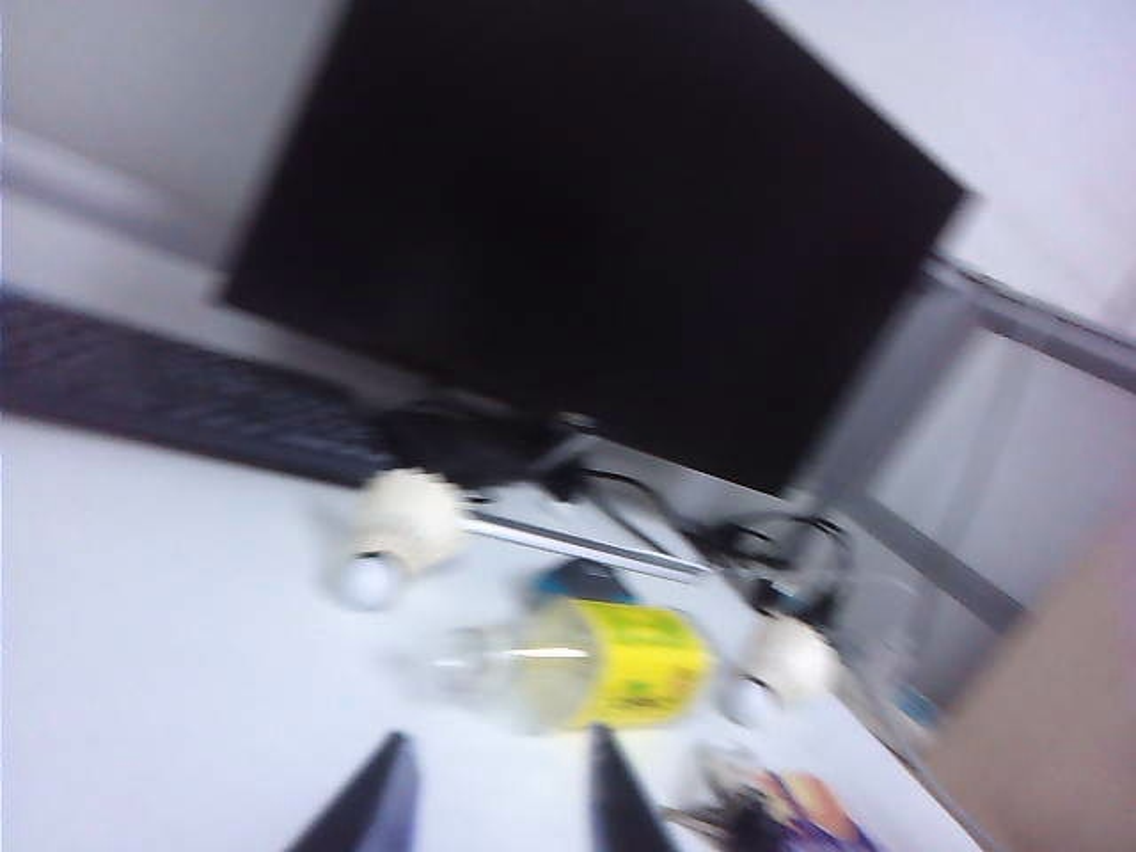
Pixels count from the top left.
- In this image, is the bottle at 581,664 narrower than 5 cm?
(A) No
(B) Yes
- (A) No
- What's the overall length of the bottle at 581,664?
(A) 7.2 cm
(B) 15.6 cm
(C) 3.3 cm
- (B) 15.6 cm
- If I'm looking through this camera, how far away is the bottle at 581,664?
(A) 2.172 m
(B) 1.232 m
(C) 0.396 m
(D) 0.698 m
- (C) 0.396 m
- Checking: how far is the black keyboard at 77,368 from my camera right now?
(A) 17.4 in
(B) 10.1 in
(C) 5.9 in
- (A) 17.4 in
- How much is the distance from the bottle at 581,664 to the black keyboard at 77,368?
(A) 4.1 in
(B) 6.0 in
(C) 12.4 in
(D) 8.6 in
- (C) 12.4 in
